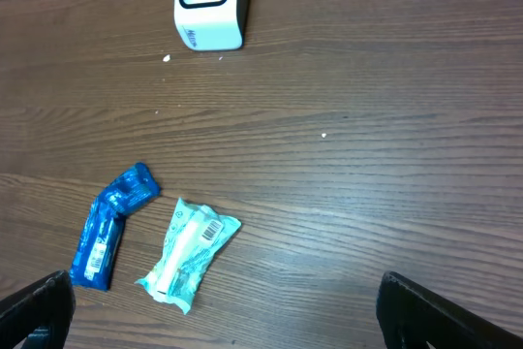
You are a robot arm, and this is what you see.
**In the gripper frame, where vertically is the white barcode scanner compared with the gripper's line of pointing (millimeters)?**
83 millimetres up

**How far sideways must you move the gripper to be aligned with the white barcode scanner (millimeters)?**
20 millimetres to the left

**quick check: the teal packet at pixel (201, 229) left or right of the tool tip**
left

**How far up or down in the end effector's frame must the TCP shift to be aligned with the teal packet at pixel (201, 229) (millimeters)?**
139 millimetres down

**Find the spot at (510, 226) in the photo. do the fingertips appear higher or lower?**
lower

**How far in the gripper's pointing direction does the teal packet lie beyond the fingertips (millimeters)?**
about 233 millimetres

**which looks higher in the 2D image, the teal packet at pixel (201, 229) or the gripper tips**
the teal packet at pixel (201, 229)

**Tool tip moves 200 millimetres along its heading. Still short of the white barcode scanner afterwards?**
yep

